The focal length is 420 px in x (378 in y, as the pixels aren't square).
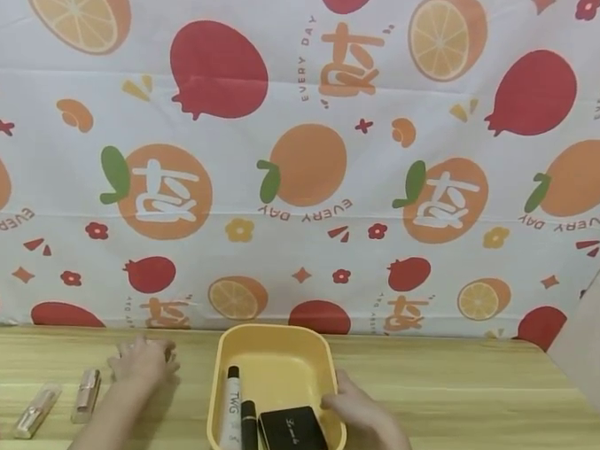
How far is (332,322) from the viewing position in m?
0.74

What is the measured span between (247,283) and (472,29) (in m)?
0.49

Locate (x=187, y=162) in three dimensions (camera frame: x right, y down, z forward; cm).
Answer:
(-15.0, -9.2, 55.6)

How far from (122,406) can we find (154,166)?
0.32 m

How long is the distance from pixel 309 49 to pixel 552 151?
15.65 inches

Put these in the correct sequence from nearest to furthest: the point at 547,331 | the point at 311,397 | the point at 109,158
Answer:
the point at 109,158 < the point at 311,397 < the point at 547,331

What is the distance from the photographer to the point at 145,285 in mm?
632

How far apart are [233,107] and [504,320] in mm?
648

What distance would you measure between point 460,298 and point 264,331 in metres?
0.37

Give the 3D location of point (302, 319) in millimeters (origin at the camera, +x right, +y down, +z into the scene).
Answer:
(3, 185, 725)

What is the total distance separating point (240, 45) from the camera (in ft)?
1.60

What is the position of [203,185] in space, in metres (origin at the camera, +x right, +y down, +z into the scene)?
(-0.134, -0.059, 0.577)

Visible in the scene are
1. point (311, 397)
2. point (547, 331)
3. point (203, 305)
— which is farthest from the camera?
point (547, 331)

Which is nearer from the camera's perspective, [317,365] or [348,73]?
[348,73]

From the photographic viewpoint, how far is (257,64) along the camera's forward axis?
19.76 inches

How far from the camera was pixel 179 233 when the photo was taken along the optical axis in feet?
1.97

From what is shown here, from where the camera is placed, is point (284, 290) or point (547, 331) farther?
point (547, 331)

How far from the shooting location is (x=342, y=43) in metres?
0.51

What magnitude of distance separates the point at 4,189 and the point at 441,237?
24.64 inches

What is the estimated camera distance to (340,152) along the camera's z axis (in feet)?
1.92

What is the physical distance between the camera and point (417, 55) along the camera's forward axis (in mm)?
529

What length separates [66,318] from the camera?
64.7cm

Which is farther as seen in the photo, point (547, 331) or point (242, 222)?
point (547, 331)
